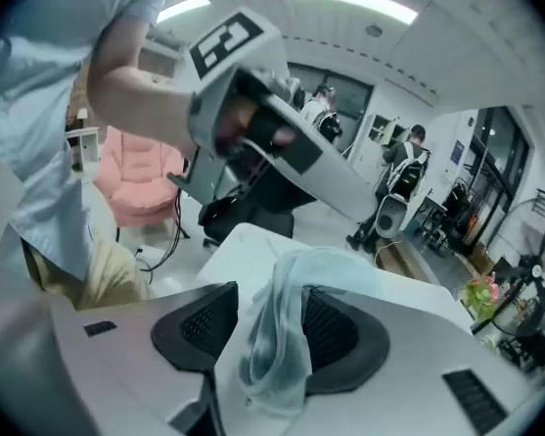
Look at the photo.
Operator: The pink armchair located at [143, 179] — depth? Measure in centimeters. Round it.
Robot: 93
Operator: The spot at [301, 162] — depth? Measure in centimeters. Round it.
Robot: 10
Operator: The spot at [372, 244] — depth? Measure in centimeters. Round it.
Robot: 191
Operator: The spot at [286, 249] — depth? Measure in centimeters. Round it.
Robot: 28
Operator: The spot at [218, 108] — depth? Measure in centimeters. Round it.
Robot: 9
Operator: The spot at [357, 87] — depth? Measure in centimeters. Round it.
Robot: 204
